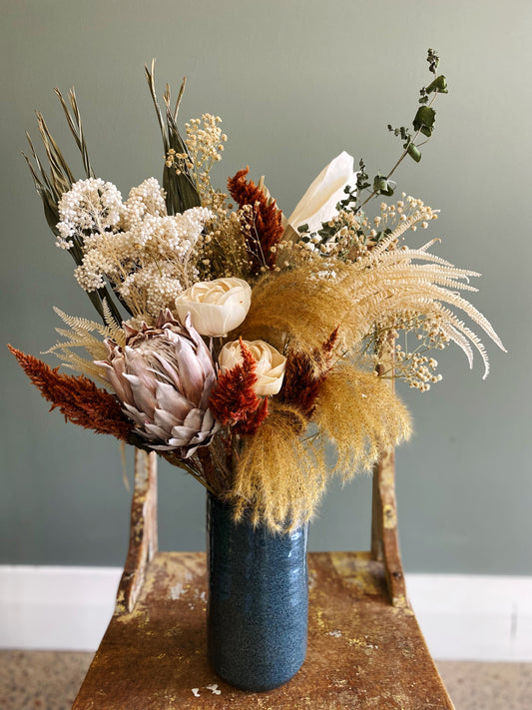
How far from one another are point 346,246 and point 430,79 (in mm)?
701

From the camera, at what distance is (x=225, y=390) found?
500mm

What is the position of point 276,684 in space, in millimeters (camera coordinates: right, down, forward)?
(13, 394, 689)

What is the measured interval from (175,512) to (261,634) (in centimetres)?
68

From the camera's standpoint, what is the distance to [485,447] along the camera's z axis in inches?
50.1

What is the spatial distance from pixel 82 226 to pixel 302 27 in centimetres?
74

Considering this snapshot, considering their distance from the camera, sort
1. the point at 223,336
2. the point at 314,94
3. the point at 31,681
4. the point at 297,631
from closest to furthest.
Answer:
the point at 223,336, the point at 297,631, the point at 314,94, the point at 31,681

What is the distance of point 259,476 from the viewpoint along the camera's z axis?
1.89ft

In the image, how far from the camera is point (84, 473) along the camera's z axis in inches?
51.1

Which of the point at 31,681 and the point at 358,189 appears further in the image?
the point at 31,681

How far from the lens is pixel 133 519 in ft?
3.02

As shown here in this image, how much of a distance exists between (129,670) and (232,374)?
477mm

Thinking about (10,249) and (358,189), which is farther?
(10,249)

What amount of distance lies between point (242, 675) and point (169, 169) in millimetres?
606

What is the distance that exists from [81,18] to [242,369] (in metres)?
0.95

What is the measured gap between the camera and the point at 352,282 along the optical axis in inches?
22.5

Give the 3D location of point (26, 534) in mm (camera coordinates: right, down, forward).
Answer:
(-554, 415, 1331)

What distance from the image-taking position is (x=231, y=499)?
2.08 feet

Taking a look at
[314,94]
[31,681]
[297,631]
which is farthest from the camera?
[31,681]

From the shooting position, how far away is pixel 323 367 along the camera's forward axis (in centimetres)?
58

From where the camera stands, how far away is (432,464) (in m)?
1.28

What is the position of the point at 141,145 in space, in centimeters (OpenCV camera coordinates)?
(-25, -42, 114)

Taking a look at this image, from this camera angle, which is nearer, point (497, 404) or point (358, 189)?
point (358, 189)
